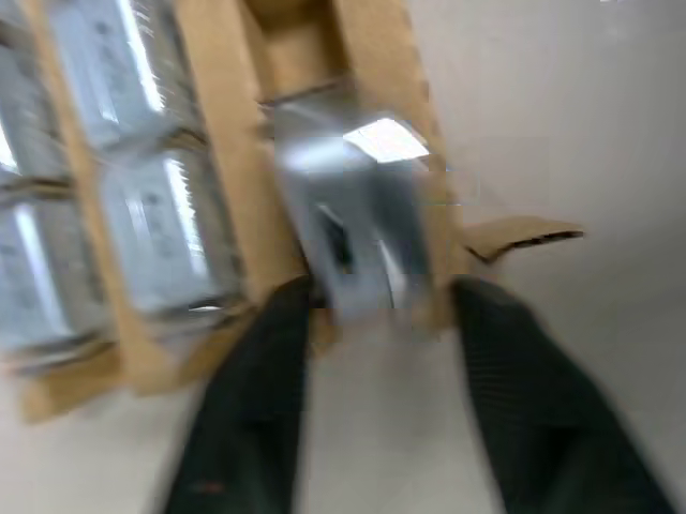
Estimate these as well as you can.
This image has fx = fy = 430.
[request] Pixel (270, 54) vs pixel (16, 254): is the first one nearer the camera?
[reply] nope
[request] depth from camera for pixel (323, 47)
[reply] around 127 mm
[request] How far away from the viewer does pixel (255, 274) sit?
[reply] around 103 mm
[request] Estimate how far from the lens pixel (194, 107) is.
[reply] around 103 mm
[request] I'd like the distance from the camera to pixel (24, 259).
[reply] around 103 mm
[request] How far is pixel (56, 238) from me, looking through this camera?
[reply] around 106 mm
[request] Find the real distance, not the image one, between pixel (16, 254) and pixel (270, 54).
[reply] around 88 mm
